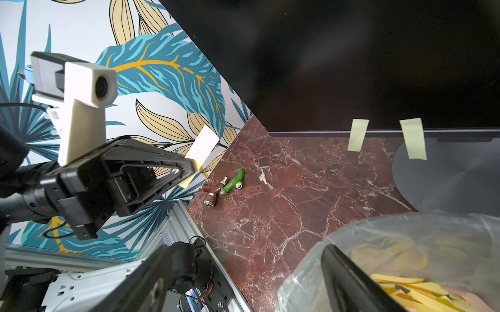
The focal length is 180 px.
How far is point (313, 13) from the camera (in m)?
0.153
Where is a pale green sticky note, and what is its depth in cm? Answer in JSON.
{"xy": [360, 124], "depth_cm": 25.5}
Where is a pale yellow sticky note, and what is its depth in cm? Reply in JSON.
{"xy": [412, 128], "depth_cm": 22.6}
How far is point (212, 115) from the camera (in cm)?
69.5
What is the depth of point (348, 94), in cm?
21.7
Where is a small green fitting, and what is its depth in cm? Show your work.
Pixel: (237, 182)
Edges: (224, 195), (244, 174)
Size in the image = sqrt((244 - 224)^2 + (195 - 174)^2) = 29 px
Actual size ≈ 9.4 cm
Depth = focal length * actual size / size in the image = 180 * 9.4 / 29 = 58.3 cm
